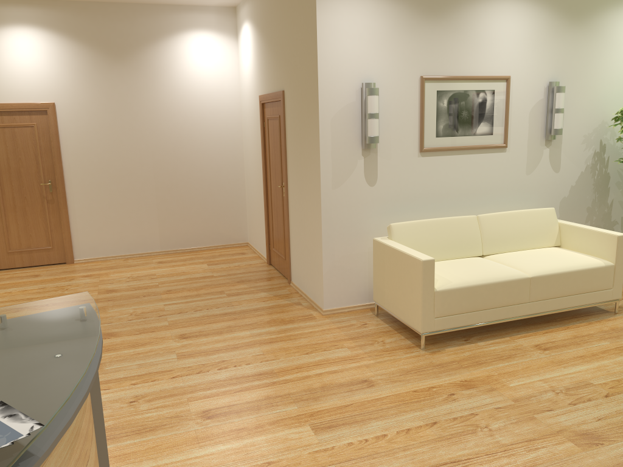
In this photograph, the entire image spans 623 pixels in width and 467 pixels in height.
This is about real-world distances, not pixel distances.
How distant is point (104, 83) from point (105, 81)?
2 cm

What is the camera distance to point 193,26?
23.8 feet

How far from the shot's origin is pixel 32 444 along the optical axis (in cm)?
128

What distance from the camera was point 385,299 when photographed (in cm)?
479

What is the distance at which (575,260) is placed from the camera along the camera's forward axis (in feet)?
15.8

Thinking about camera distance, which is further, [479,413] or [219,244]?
[219,244]

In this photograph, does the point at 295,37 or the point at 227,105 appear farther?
the point at 227,105

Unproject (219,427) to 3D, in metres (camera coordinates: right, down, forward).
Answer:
(-0.56, 1.18, 3.27)

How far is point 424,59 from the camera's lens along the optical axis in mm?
4969

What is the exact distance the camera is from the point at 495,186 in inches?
216

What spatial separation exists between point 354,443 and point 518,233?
2998 mm

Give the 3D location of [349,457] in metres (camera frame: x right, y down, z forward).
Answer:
(0.21, 1.23, 2.95)

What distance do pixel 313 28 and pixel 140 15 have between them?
11.2 feet

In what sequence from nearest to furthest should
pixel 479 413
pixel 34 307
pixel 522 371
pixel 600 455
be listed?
1. pixel 34 307
2. pixel 600 455
3. pixel 479 413
4. pixel 522 371

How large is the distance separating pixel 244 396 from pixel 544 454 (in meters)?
1.86

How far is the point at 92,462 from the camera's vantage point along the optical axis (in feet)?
6.15

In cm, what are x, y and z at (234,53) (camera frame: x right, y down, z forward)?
(-107, -250, 749)

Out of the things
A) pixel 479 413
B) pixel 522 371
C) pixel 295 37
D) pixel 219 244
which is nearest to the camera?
pixel 479 413

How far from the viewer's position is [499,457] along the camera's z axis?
2.91 metres

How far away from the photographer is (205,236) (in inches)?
308

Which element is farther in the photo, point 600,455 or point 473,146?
point 473,146

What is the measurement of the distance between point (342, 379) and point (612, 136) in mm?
4237

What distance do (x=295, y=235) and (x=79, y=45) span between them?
151 inches
